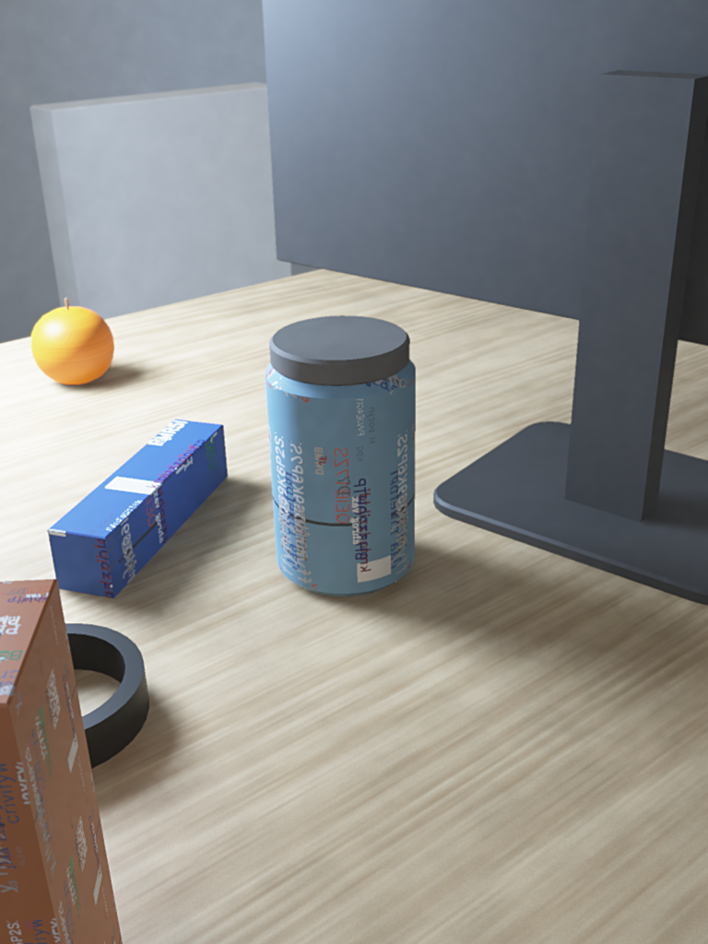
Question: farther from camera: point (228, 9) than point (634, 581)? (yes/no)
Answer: Yes

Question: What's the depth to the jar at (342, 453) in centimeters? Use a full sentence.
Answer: The camera is separated from the jar at (342, 453) by 56.3 cm.

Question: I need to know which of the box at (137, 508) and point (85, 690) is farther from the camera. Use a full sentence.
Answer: Comparing point (85, 690) and the box at (137, 508), the more distant object is the box at (137, 508).

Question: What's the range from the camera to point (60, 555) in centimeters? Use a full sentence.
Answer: Seen from the camera, point (60, 555) lies at a depth of 61.3 cm.

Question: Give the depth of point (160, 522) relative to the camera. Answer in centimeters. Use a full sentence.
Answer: Point (160, 522) is at a depth of 66.2 cm.

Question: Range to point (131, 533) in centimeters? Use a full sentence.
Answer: Relative to the camera, point (131, 533) sits at a depth of 62.5 cm.

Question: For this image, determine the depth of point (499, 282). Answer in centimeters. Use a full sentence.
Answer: The camera sees point (499, 282) at a depth of 69.6 cm.

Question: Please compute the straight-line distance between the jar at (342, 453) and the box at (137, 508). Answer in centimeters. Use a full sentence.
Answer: The estimated distance from the box at (137, 508) to the jar at (342, 453) is 14.7 cm.

